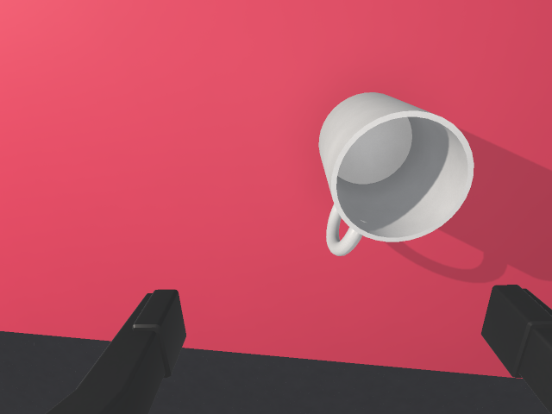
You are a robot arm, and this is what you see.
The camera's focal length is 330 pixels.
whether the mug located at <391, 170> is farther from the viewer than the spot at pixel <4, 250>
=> no
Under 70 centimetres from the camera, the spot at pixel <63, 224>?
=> yes
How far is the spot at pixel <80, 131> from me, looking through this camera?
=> Depth: 0.276 metres.
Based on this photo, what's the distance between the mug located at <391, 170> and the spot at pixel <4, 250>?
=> The distance is about 0.383 metres.
